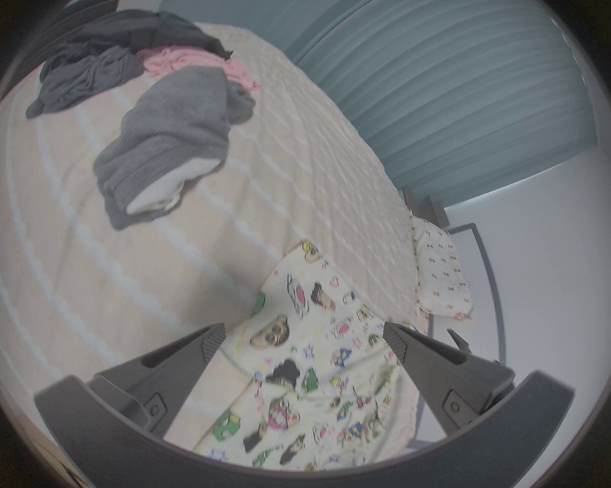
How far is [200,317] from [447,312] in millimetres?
1060

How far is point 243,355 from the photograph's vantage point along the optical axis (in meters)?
0.175

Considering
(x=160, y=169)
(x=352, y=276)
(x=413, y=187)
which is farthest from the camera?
(x=413, y=187)

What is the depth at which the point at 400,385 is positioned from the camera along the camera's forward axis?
1.398ft

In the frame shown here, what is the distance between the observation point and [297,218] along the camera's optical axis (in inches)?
12.15

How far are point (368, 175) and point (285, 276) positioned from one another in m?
0.654

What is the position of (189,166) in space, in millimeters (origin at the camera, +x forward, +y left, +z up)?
(163, 138, 92)

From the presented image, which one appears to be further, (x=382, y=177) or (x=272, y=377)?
(x=382, y=177)

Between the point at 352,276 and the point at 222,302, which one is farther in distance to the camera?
the point at 352,276

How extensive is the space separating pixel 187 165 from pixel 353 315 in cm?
38.7

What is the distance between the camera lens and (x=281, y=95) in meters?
0.417

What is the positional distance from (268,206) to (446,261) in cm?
110.3

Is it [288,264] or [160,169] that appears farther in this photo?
[288,264]

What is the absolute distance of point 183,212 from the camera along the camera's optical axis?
18.0 cm

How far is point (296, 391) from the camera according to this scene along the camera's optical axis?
19.5 centimetres

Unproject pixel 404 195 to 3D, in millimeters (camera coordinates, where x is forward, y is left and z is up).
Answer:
(1301, -858, 417)

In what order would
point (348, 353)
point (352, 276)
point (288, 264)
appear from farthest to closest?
point (352, 276) > point (348, 353) > point (288, 264)

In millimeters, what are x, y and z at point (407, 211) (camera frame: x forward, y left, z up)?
(1044, -706, 223)

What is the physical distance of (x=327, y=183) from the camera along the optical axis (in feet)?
1.373

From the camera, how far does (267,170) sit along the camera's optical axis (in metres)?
0.292

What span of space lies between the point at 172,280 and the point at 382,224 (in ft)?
2.120

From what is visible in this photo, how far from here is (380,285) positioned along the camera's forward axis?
47.3 centimetres

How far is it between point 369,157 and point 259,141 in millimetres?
705
